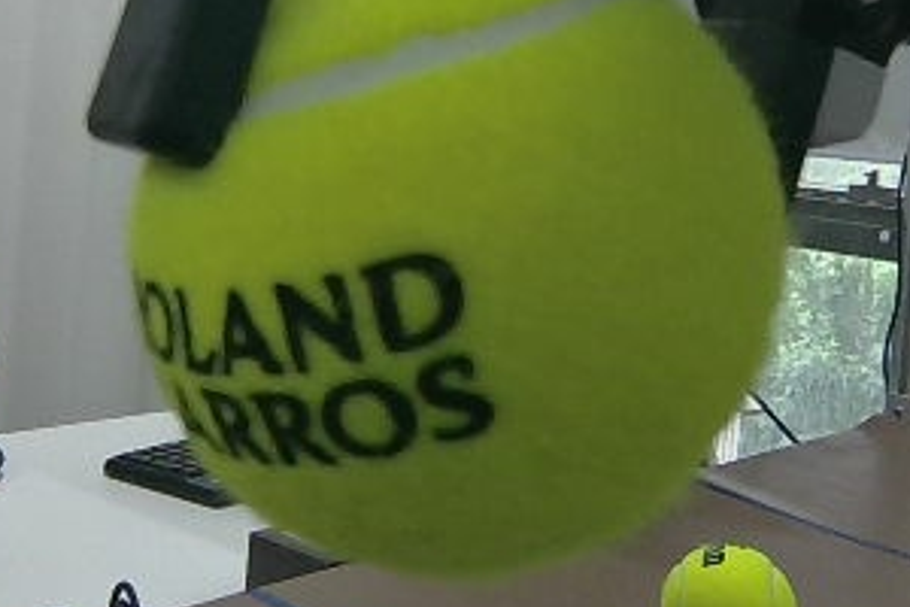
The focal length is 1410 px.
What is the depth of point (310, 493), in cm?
13.1
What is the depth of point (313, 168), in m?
0.123
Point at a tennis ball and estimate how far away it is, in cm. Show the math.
Location: (456, 295)
Edges: (247, 103), (721, 426)
Span in pixels = sqrt((721 - 247)^2 + (426 - 103)^2) = 574 px
Physical span: about 5.4 cm
Depth = focal length * physical span / span in pixels = 1410 * 5.4 / 574 = 13.3 cm
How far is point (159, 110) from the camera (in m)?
0.127
